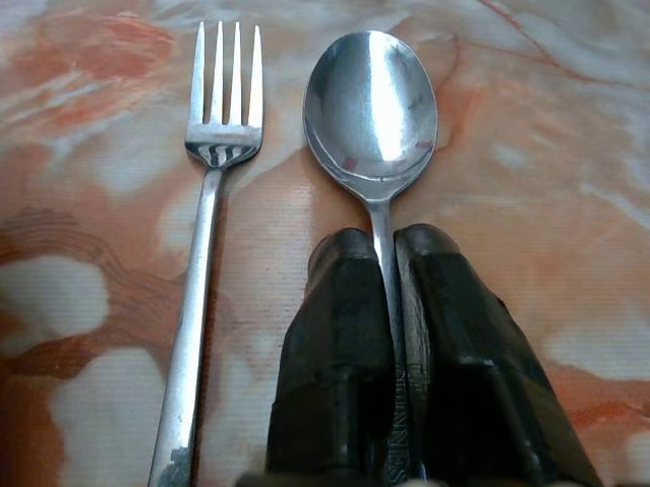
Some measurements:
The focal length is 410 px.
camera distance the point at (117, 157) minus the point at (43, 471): 0.044 metres
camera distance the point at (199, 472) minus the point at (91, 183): -0.037 metres
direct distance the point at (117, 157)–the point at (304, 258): 0.066 metres
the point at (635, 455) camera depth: 0.091 metres
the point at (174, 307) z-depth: 0.098 metres
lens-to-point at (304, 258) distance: 0.108 metres
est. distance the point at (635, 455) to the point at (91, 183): 0.151 metres
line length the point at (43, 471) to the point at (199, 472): 0.030 metres
